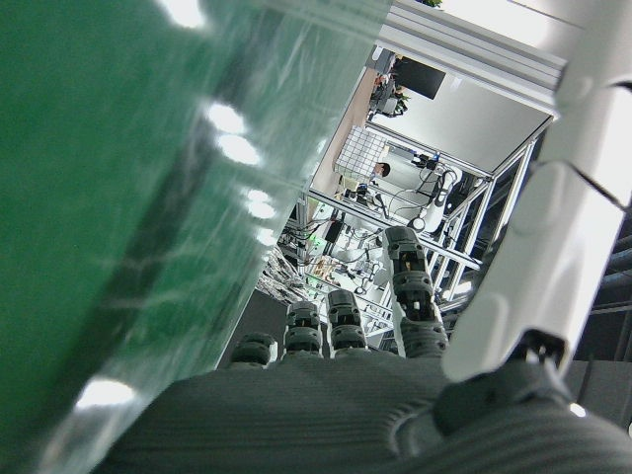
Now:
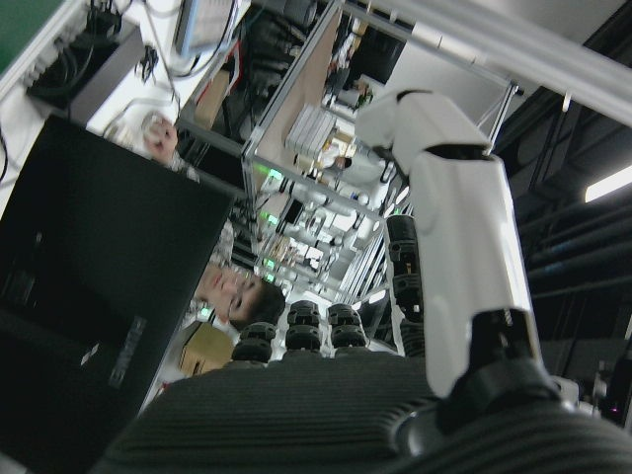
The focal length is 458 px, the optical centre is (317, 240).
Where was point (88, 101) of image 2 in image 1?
hidden
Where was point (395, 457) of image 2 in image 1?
on the gripper
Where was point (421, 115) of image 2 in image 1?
moved
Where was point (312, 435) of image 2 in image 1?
on the gripper
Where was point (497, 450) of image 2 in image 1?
on the gripper
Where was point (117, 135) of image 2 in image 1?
hidden
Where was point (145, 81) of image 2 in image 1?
hidden
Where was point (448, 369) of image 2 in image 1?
on the gripper
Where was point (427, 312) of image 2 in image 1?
on the gripper
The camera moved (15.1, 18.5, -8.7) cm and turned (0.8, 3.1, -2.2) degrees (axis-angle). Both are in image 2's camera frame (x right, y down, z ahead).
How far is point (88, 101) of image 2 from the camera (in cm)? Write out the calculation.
Match in image 1: hidden, so can't triangulate
Depth by eye ≈ 70.2 cm
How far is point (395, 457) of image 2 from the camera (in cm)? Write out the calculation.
Match in image 1: it moves with the camera, so can't triangulate
Depth by eye ≈ 7.2 cm
